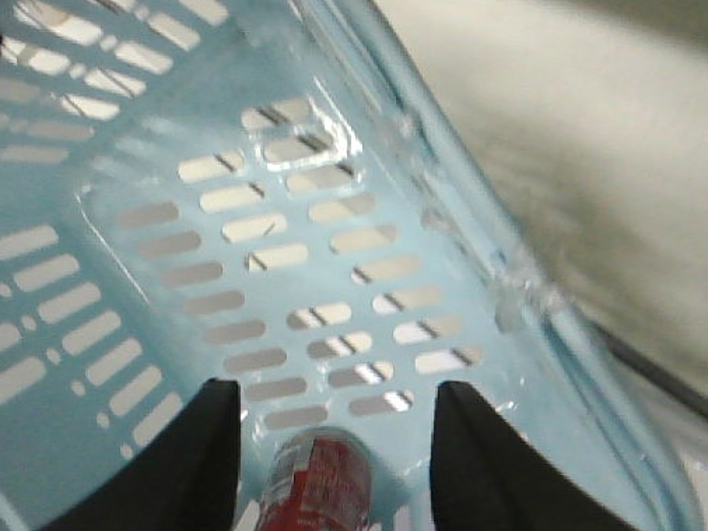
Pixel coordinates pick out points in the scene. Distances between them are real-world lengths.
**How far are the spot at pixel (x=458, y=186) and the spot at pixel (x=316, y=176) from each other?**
About 20.7 centimetres.

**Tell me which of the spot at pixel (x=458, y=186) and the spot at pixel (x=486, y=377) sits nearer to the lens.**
The spot at pixel (x=458, y=186).

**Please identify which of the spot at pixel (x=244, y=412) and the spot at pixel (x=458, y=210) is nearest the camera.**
The spot at pixel (x=458, y=210).

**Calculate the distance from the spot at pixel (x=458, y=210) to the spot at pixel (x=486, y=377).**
About 19.2 centimetres.

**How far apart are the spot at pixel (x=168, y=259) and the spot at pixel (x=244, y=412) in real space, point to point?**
About 9.5 centimetres.

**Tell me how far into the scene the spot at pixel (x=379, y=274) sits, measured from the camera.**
About 35.6 centimetres.

